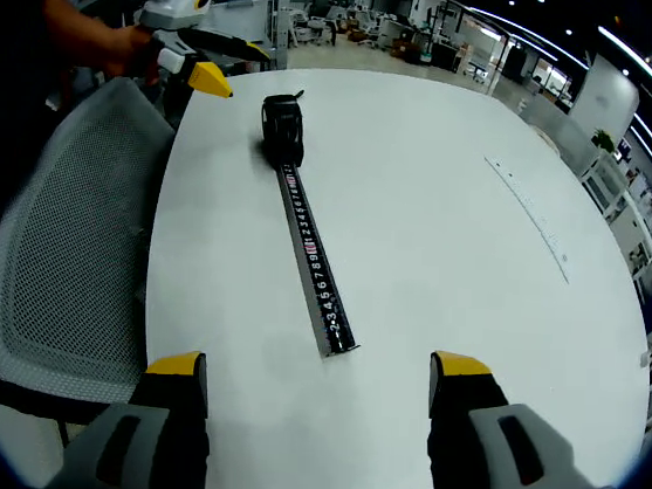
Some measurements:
Input: How far from the camera would you say the point at (227, 308) is? Use a full sentence.
Output: Seen from the camera, the point at (227, 308) lies at a depth of 20.8 centimetres.
Input: depth of the point at (225, 335)
Use a full sentence.
Output: The depth of the point at (225, 335) is 19.5 centimetres.
Input: What depth does the camera see the point at (115, 183) at? Use a full sentence.
Output: The camera is separated from the point at (115, 183) by 22.1 centimetres.
Input: How much distance separates the camera from the point at (302, 242)? Use a full sentence.
Output: The camera is separated from the point at (302, 242) by 24.0 centimetres.
Input: Between the point at (225, 335) and the point at (115, 183), how far is it? Use a full sentence.
Output: Taking depth into account, the point at (115, 183) and the point at (225, 335) are 23.8 centimetres apart.
